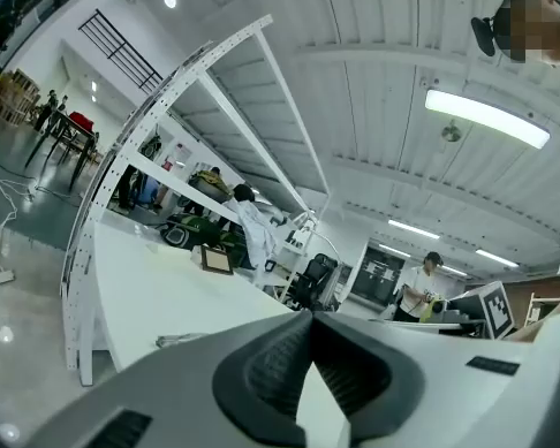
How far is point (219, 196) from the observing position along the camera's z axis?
1.22 m

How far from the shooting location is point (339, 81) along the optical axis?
1553mm

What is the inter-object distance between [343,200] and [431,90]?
12.431 feet

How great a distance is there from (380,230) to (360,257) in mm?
1022

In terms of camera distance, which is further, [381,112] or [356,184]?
[356,184]

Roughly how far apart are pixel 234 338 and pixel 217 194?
123.3cm

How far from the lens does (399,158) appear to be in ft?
7.03

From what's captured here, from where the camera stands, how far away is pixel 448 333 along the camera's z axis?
10.4 cm

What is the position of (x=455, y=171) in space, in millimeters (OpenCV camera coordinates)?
(2444, -771, 1650)

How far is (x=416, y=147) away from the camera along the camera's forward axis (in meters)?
1.78

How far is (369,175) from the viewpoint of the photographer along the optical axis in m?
2.94

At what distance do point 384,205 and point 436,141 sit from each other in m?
2.35

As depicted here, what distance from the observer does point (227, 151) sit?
1.28 meters

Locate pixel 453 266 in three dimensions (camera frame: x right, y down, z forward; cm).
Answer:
(494.8, 127.8, 346.7)

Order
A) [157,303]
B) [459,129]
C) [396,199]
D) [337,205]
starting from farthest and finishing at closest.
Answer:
[337,205] → [396,199] → [459,129] → [157,303]

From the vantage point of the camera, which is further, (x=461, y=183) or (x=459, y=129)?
(x=461, y=183)

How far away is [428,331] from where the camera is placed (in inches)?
4.52

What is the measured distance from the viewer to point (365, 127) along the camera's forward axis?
6.542ft

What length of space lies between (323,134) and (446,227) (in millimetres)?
3551

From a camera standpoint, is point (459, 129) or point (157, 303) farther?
point (459, 129)

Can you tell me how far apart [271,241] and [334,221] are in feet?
12.26

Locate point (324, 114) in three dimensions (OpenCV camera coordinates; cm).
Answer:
(58.8, -156.7, 216.8)

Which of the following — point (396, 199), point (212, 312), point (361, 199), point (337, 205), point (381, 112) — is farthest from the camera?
point (337, 205)
